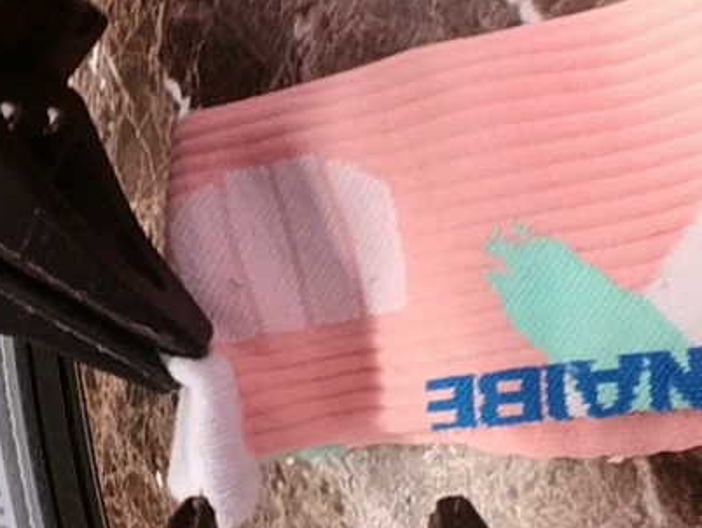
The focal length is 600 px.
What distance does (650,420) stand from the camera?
104 millimetres

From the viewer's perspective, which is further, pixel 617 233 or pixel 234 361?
pixel 234 361

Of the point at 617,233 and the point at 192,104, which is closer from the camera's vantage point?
the point at 617,233

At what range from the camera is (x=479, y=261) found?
129 millimetres

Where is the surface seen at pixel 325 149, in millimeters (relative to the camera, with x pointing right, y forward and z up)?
(-6, 145, 28)

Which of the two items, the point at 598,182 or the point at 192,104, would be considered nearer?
the point at 598,182

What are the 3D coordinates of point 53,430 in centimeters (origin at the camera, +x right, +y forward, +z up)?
(-13.6, 24.3, -7.4)

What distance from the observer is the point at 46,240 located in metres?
0.099

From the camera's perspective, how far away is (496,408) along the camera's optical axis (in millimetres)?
124

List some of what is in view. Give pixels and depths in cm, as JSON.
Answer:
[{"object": "flat pink ribbed fabric sock", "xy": [566, 250], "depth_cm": 11.8}]

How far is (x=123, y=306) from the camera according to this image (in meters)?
0.109

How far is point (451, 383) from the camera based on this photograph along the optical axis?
0.426ft

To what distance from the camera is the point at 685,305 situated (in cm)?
10.2

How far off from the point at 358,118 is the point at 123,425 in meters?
0.150

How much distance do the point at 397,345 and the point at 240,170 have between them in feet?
0.187

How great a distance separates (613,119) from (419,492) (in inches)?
4.00

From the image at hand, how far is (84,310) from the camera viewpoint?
11.0 centimetres

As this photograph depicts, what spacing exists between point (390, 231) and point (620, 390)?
0.063 m
